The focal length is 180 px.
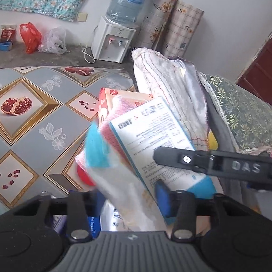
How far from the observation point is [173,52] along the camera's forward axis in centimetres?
150.4

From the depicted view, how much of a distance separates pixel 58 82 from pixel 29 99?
0.07 metres

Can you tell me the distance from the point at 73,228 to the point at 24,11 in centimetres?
162.7

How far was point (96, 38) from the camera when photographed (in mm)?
1285

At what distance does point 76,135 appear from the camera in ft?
0.79

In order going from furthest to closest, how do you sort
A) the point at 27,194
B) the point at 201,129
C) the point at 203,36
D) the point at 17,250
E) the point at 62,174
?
the point at 203,36 > the point at 201,129 > the point at 62,174 > the point at 27,194 > the point at 17,250

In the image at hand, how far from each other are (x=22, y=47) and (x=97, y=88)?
1.38 meters

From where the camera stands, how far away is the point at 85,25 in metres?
1.26

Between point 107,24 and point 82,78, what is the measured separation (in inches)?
43.05

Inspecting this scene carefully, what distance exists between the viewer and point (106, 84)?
0.35 metres

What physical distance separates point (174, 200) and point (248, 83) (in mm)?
2618

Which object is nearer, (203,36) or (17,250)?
(17,250)

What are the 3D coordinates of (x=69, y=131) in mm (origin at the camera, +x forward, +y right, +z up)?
(240, -95, 7)

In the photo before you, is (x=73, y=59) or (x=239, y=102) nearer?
(x=239, y=102)

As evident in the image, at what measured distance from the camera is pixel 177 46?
1453 millimetres

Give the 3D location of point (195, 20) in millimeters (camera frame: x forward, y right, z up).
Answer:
(1272, 540, 1047)

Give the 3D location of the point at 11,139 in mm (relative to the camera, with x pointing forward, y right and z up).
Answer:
(191, -165, -3)

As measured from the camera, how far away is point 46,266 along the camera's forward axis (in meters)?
0.04

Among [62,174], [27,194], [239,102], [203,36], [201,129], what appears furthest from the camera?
[203,36]

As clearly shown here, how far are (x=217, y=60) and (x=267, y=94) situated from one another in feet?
2.76

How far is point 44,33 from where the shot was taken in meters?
1.17

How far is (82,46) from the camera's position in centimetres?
141.7

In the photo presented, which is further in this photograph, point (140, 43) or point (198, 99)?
point (140, 43)
